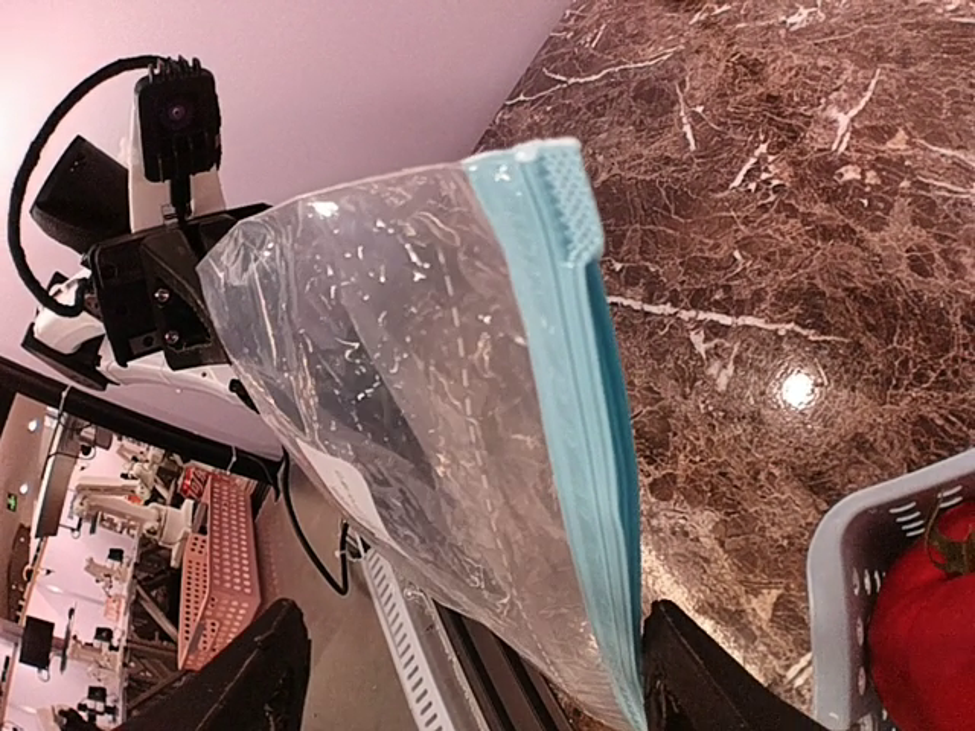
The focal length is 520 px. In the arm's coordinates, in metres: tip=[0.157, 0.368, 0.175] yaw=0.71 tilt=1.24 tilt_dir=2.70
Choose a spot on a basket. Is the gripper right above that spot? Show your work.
Basket: pixel (872, 526)
Going straight down, the gripper lands at: (770, 625)
Error right in the image ≈ 0.063 m
Error up in the image ≈ 0.016 m
Image right, in the arm's axes = (cos(yaw), sin(yaw)) = (cos(0.71), sin(0.71)) = (0.758, 0.652)
Image up, in the arm's axes = (-sin(yaw), cos(yaw)) = (-0.652, 0.758)
Move = error right · image right + error up · image up = 0.063 · (0.758, 0.652) + 0.016 · (-0.652, 0.758) = (0.037, 0.053) m
Goal = tip + move = (0.157, 0.368) + (0.037, 0.053) = (0.194, 0.421) m
Length of the move = √(0.037² + 0.053²) = 0.065 m
Lined up (within 0.02 m)? 0.065 ≥ 0.02, so no
